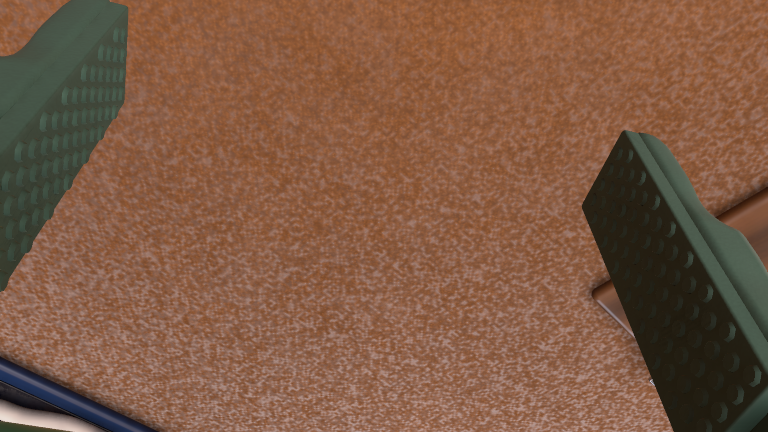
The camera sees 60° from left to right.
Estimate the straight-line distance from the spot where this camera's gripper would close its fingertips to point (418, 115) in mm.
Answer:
294

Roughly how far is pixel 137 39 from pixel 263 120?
0.089 m

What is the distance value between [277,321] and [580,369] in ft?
0.868

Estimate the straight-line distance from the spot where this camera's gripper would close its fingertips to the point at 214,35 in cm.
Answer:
28.9

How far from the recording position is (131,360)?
0.573 m

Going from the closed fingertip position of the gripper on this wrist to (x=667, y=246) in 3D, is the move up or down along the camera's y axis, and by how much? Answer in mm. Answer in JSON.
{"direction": "down", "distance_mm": 27}

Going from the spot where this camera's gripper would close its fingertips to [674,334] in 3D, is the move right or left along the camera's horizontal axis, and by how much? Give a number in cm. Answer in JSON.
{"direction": "right", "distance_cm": 5.0}

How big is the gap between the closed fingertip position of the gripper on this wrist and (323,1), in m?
0.268

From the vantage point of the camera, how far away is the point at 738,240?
119 millimetres

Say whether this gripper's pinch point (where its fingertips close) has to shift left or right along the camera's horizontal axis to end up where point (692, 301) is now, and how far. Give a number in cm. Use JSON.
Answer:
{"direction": "right", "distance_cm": 5.3}

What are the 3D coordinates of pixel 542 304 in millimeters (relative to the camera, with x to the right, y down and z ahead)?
(127, 71, 537)

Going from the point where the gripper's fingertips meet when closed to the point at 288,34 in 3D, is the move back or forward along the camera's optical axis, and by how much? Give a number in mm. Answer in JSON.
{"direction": "forward", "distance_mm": 257}

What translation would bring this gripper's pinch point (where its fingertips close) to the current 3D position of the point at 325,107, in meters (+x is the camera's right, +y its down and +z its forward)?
(-0.036, -0.048, 0.286)

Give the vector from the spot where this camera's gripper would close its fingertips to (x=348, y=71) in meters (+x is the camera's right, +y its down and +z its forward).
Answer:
(-0.021, -0.068, 0.271)

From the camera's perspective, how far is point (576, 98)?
0.428 meters

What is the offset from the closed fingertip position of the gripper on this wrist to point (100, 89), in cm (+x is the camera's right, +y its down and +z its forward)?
(-5.0, -0.2, -2.2)

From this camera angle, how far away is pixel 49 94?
99 millimetres

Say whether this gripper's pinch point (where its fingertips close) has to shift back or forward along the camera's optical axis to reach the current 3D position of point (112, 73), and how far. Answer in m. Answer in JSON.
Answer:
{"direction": "back", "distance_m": 0.019}

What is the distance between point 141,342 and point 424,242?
0.838 ft

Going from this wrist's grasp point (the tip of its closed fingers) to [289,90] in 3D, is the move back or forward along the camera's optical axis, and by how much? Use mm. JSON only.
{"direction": "forward", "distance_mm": 279}
